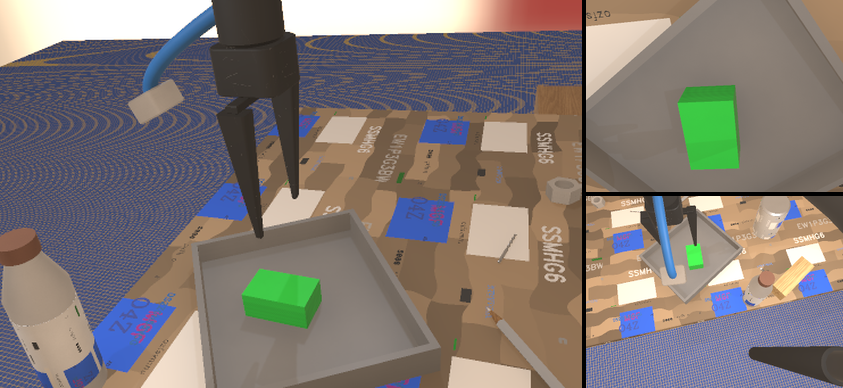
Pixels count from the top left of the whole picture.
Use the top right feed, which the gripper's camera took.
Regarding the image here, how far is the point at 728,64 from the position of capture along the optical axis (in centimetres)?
18.8

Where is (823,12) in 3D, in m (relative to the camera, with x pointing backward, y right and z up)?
(-0.162, 0.078, 0.060)

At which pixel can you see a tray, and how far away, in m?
(774, 109), 0.201 m

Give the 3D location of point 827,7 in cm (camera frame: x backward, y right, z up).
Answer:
(-16.0, 8.0, 6.3)

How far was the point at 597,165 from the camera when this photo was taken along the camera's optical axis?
233 millimetres

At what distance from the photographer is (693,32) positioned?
7.09 inches

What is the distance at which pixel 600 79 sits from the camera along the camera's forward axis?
213mm

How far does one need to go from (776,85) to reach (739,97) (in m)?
0.03

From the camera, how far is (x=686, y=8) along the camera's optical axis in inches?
6.91

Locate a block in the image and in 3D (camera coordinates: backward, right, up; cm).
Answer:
[711,126], at (-18.5, -0.1, -2.2)

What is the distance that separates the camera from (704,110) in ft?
0.59

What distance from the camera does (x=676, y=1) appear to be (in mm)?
174

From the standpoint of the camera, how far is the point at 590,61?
20.6cm
